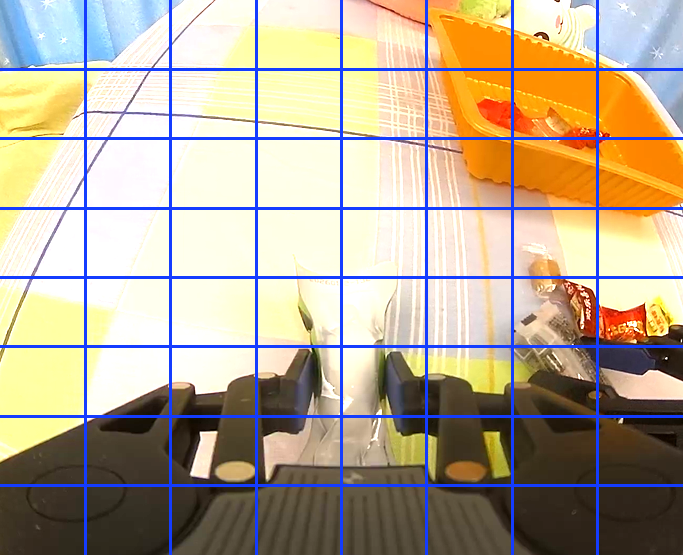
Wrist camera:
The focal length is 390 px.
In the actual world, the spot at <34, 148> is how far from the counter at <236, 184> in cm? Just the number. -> 83.9
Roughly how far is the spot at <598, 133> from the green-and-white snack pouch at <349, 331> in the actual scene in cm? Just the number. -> 36.0
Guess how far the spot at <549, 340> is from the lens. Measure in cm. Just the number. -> 21.0
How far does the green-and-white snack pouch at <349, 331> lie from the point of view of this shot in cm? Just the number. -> 14.9
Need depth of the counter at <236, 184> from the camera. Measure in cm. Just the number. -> 26.2
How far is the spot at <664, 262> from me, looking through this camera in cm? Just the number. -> 28.4
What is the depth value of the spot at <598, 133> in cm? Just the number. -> 32.5
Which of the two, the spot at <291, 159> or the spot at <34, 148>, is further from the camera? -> spot at <34, 148>
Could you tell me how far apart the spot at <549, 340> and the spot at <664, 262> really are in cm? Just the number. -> 20.7
